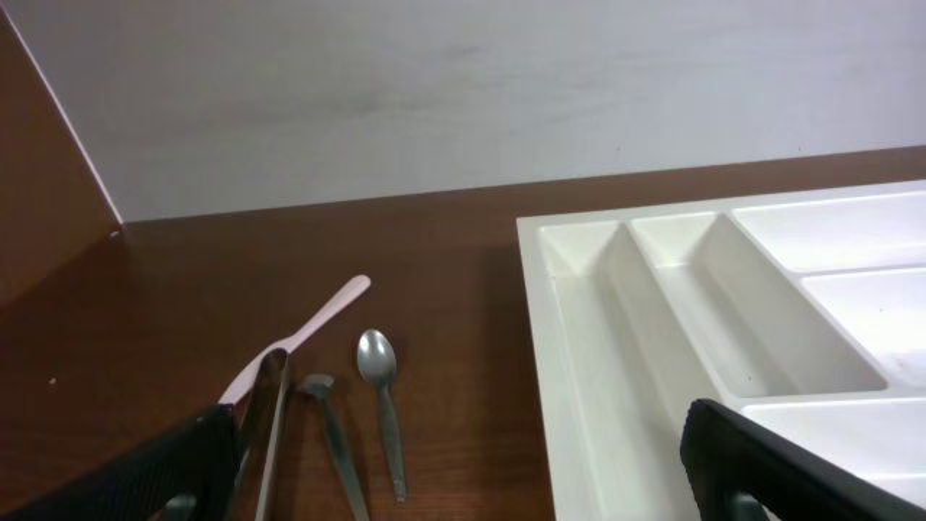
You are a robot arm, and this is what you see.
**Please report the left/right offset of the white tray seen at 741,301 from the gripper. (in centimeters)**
Estimate: 21.3 centimeters to the right.

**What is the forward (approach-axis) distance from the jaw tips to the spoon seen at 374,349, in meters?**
That'd be 0.200 meters.

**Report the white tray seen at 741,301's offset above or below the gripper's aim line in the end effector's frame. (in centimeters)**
Move the gripper 11.4 centimeters down.

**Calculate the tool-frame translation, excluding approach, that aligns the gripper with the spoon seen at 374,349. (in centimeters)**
You'd move 6.4 centimeters to the left and 12.9 centimeters down.

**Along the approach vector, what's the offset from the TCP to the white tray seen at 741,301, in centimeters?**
Approximately 23.9 centimeters.

